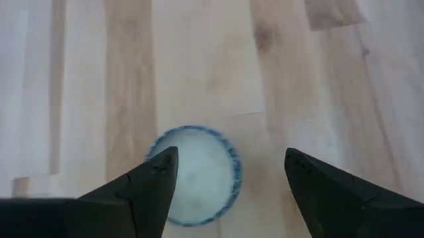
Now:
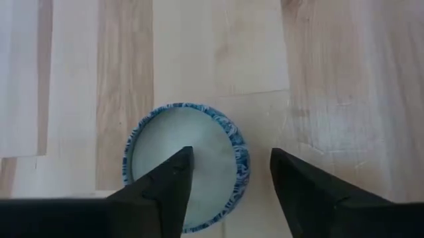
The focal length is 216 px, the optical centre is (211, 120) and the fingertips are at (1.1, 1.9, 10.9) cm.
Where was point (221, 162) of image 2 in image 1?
[220, 171]
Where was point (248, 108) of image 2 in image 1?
[235, 127]
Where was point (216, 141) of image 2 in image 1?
[217, 154]
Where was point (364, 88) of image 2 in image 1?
[319, 110]
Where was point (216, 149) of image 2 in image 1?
[217, 160]
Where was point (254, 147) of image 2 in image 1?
[244, 158]
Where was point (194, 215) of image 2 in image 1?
[198, 211]
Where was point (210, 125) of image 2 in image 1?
[212, 142]
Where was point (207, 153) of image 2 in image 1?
[209, 164]
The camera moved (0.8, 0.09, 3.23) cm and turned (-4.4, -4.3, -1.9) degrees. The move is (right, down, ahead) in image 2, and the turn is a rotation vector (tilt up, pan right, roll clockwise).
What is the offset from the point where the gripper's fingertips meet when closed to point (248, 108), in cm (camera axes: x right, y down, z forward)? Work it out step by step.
In image 1: (235, 127)
Lens distortion: small
With the camera's turn undone = (235, 127) rotated by (4.4, 4.3, 1.9) degrees = (252, 111)
Disparity in x = 252 - 248 = 4 px, too small to triangulate
Depth ≈ 12.9 cm
Right of the camera = (x - centre x) × depth / focal length = (248 - 211) × 12.9 / 216 = 2.2 cm
Down from the camera = (y - centre y) × depth / focal length = (108 - 120) × 12.9 / 216 = -0.7 cm
From the fingertips = (right, down, depth) - fingertips = (2.2, -0.7, 12.9) - (1.1, 1.9, 10.9) = (1.1, -2.6, 2.0) cm
Between the fingers? no
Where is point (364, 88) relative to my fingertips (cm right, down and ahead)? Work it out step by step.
In image 1: (319, 110)
Lens distortion: small
With the camera's turn undone = (319, 110) rotated by (4.4, 4.3, 1.9) degrees = (341, 97)
Disparity in x = 341 - 364 = -23 px
Pixels from centre = 341 - 211 = 130 px
Depth = (focal length × move right - pixels from centre × move ahead) / disparity = (216 × 0.8 - 130 × 3.23) / (-23) = (172.8 - 419.9) / (-23) = -247.1 / (-23) = 10.7 cm
Right of the camera = (x - centre x) × depth / focal length = (364 - 211) × 10.7 / 216 = 7.6 cm
Down from the camera = (y - centre y) × depth / focal length = (88 - 120) × 10.7 / 216 = -1.6 cm
From the fingertips = (right, down, depth) - fingertips = (7.6, -1.6, 10.7) - (1.1, 1.9, 10.9) = (6.5, -3.5, -0.2) cm
Between the fingers? no
